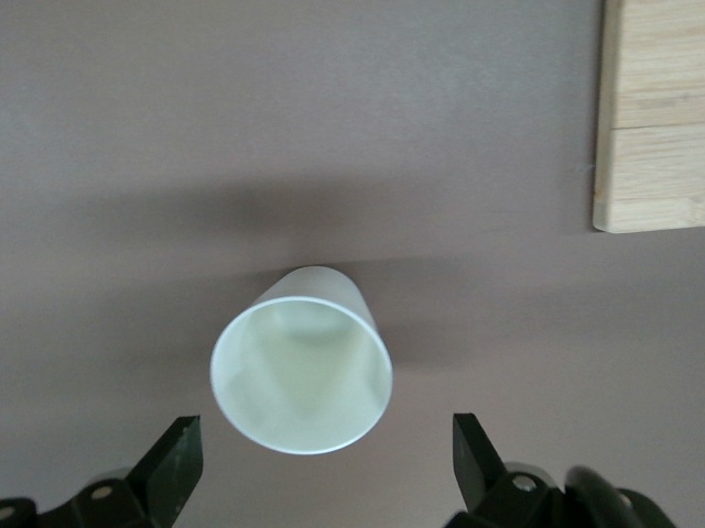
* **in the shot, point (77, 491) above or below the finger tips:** below
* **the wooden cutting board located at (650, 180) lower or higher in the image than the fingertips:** higher
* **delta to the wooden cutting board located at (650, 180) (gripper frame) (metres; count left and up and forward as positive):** -0.166, 0.097, 0.068
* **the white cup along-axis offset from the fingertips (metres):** 0.076
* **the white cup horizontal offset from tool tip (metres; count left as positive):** 0.018
